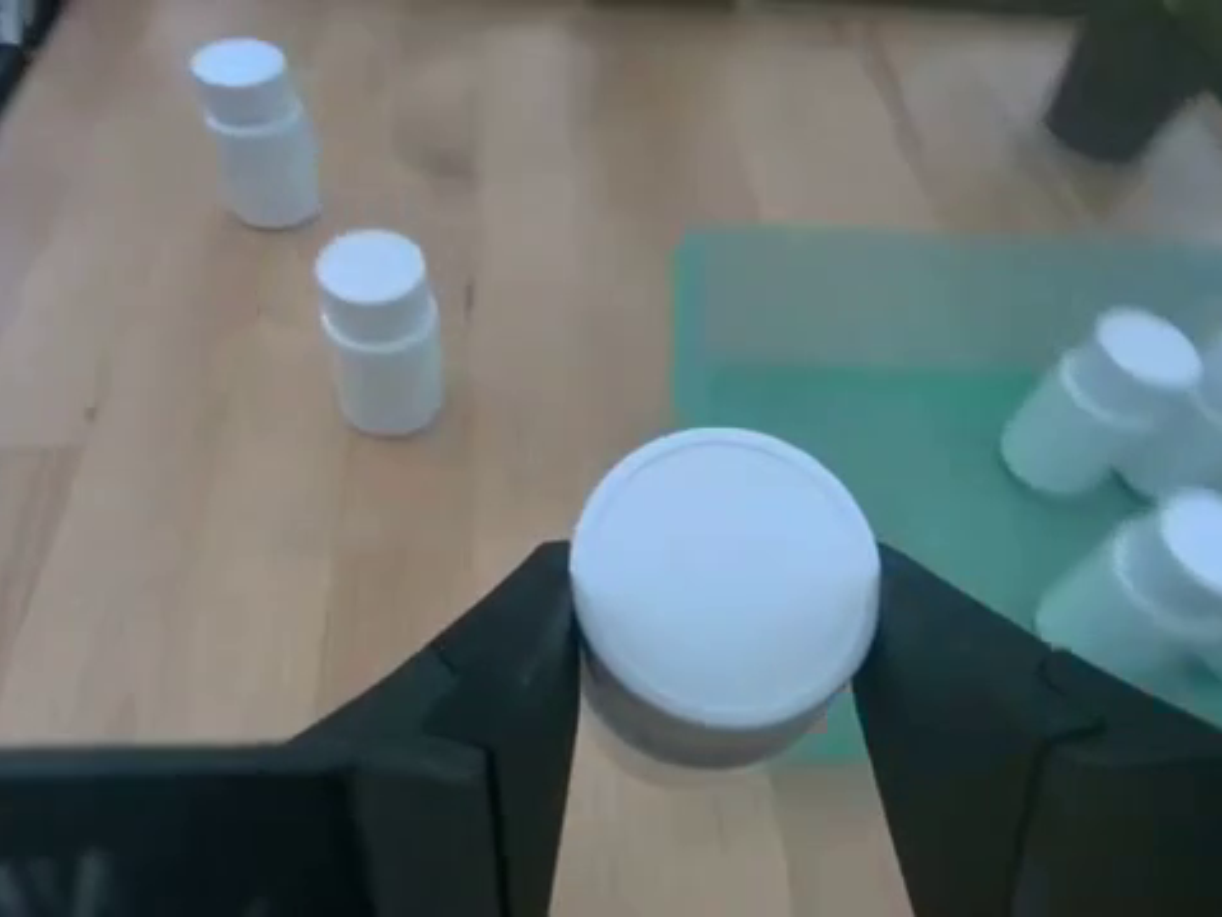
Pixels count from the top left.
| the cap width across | 3.4 centimetres |
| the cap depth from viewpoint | 9.3 centimetres |
